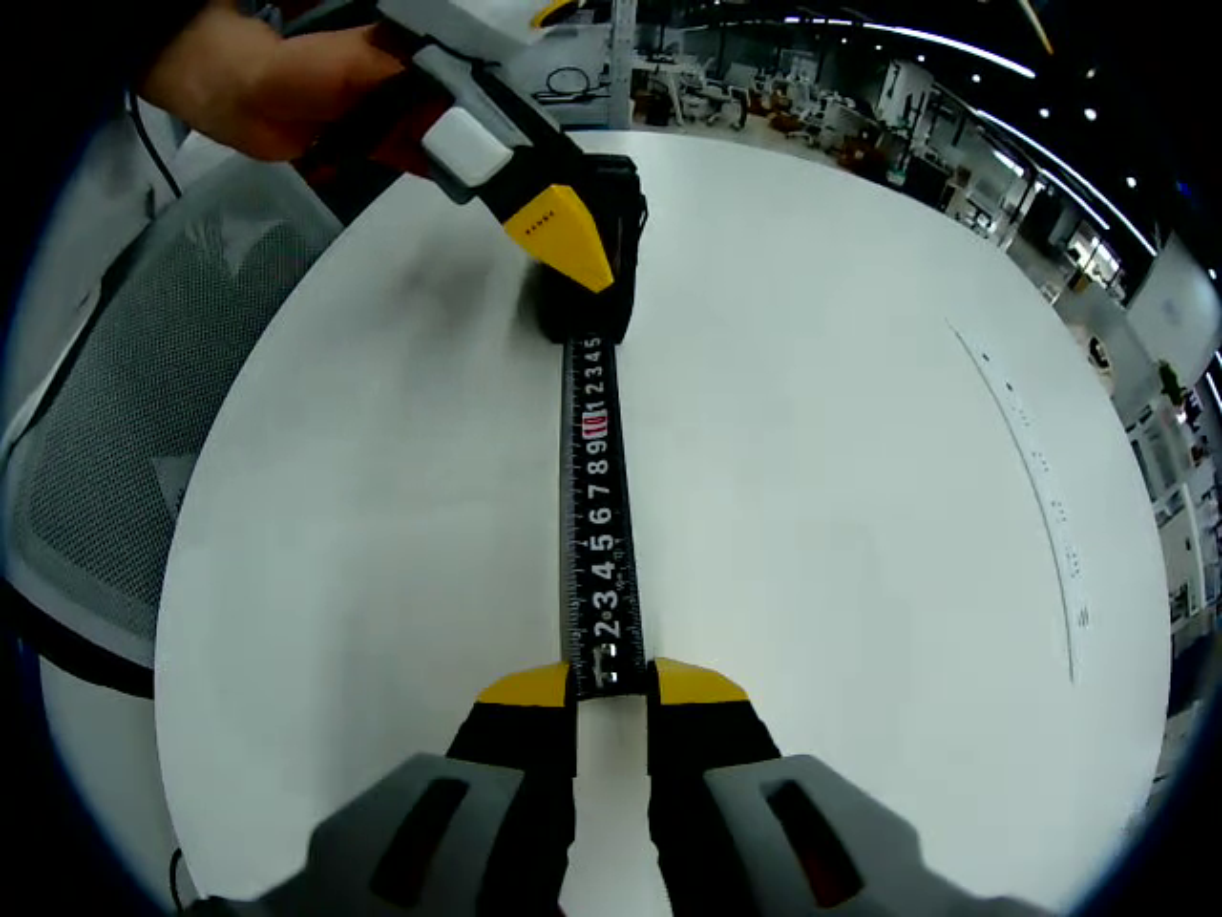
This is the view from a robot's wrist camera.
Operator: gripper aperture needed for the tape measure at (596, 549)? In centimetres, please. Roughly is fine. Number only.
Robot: 2
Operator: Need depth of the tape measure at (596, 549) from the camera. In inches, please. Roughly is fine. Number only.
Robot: 5
